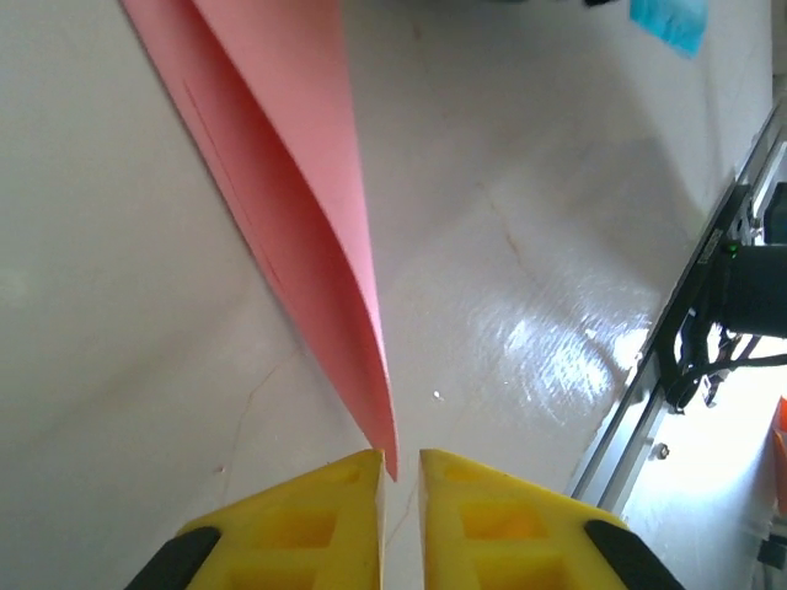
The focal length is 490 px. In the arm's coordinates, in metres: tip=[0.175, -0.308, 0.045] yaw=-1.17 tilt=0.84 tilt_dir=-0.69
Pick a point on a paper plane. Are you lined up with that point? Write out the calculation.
Paper plane: at (308, 184)
Where the gripper would land if lowered vertically: (308, 431)
Gap right in the picture ≈ -0.001 m
Gap up in the picture ≈ 0.058 m
Picture right, in the arm's axes = (cos(yaw), sin(yaw)) = (cos(-1.17), sin(-1.17)) = (0.390, -0.921)
Picture up, in the arm's axes = (-sin(yaw), cos(yaw)) = (0.921, 0.390)
Move = gap right · picture right + gap up · picture up = -0.001 · (0.390, -0.921) + 0.058 · (0.921, 0.390) = (0.053, 0.024) m
Goal = tip + move = (0.175, -0.308) + (0.053, 0.024) = (0.228, -0.284) m
Distance to move = √(0.053² + 0.024²) = 0.058 m
Lined up (within 0.02 m)? 0.058 ≥ 0.02, so no
